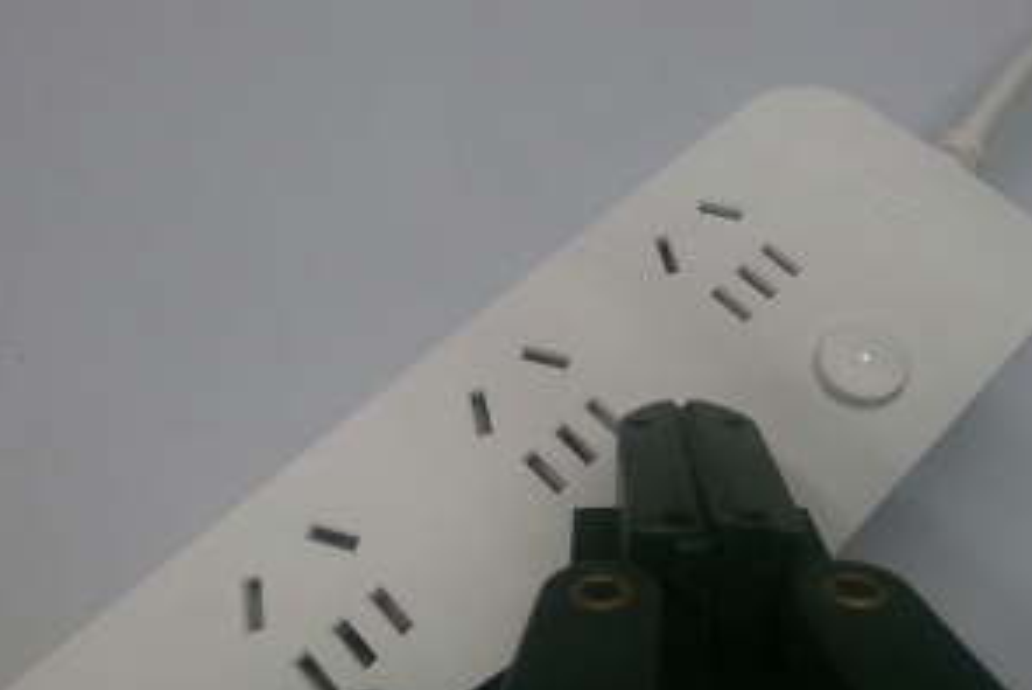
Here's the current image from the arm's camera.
> With col = int(2 * x / width), which index would the round button seen at <862, 362> get, column 0 or column 1?
a. column 0 b. column 1
b
> Scanning the photo from the right edge inward, does the round button seen at <862, 362> show up later than the strip?
a. no b. yes
a
